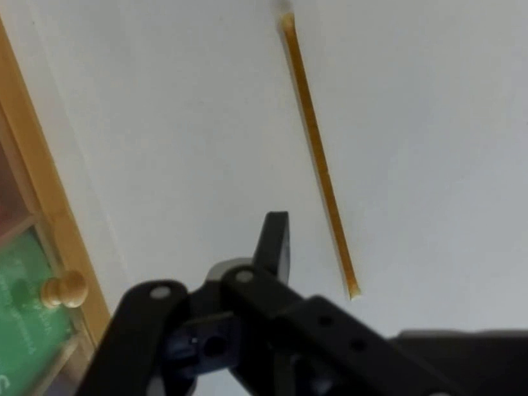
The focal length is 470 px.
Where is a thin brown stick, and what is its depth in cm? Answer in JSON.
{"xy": [287, 20], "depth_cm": 23.7}
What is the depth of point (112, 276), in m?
0.275
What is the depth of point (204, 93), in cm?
24.6
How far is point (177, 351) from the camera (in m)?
0.100
